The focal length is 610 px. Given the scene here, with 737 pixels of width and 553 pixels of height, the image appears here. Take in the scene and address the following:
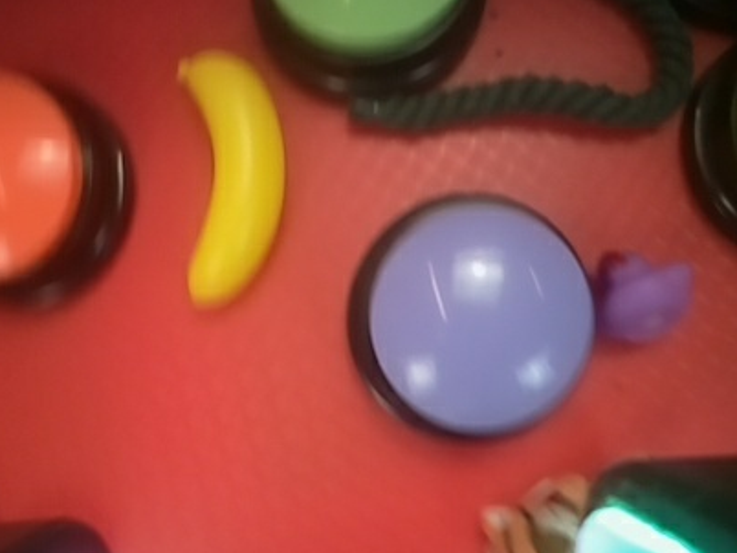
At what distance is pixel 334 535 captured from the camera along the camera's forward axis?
0.707 feet

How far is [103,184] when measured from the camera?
219mm

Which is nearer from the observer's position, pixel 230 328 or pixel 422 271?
pixel 422 271

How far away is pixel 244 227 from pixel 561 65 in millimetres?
133

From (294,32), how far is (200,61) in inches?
1.51

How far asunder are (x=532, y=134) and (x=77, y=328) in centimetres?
18.7

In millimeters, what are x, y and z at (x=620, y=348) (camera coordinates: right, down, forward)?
(92, 26, 219)

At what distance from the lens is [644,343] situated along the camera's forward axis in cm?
21.9

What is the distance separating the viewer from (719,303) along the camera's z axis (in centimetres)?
22.0

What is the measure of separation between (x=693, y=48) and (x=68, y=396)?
271 millimetres

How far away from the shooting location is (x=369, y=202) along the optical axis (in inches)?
9.03

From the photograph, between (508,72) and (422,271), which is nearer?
(422,271)

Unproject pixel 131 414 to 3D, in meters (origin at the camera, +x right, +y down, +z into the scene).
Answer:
(-0.091, 0.052, 0.224)

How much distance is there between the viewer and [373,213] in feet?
0.750

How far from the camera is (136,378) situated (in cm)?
22.5

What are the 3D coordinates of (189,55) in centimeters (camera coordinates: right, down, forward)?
(-6.9, -8.6, 23.9)

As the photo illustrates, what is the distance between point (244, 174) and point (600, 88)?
12.9cm

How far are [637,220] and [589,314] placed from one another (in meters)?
0.053

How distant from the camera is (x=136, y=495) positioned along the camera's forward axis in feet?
0.723

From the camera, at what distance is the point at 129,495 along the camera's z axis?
0.723 ft

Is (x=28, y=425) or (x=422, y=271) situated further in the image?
(x=28, y=425)
